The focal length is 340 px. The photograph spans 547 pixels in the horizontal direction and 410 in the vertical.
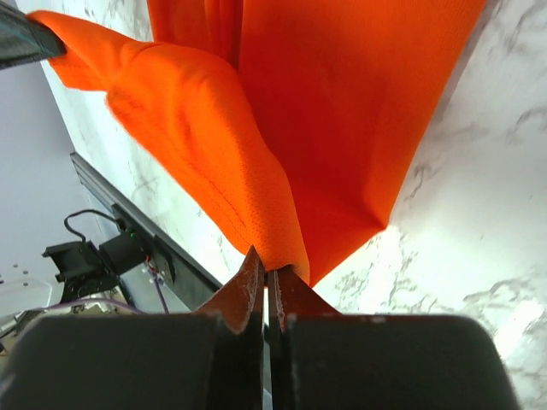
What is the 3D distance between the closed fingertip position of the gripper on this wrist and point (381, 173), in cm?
7.3

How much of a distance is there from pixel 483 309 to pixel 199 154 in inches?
6.39

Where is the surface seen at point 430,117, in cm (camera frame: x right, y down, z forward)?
(6.8, -3.8, 14.2)

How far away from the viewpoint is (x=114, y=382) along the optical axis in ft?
0.099

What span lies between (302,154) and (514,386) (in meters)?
0.170

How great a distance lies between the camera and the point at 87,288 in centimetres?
49.3

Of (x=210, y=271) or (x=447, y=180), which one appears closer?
(x=447, y=180)

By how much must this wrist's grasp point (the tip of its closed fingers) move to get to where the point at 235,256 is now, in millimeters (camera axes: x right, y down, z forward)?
(-36, 33, 204)

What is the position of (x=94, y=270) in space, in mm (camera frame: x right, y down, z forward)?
(-267, 97, 499)

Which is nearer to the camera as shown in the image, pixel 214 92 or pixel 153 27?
pixel 214 92

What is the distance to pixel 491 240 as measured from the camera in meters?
0.150

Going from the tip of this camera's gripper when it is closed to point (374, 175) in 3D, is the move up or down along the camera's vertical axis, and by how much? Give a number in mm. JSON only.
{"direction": "up", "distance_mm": 37}

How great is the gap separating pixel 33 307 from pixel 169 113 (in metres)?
0.434

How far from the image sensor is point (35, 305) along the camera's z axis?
449mm

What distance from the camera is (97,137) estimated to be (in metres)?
0.528

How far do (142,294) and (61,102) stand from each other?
0.462 metres

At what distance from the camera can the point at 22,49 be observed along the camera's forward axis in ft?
0.653

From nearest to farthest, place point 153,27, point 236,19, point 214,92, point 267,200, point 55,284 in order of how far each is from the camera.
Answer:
point 267,200 < point 214,92 < point 236,19 < point 153,27 < point 55,284

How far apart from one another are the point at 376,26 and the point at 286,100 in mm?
66

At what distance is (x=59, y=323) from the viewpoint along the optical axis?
0.034 metres

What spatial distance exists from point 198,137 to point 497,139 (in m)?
0.126

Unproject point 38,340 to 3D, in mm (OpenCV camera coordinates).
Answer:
(-23, 13, 33)

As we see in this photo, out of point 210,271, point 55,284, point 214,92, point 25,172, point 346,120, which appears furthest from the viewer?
point 25,172

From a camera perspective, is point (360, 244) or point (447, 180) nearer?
point (447, 180)

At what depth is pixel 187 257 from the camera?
48.4 cm

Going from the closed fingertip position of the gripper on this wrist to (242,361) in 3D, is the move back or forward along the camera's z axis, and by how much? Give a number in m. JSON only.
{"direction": "back", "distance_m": 0.099}

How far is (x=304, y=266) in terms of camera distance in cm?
12.1
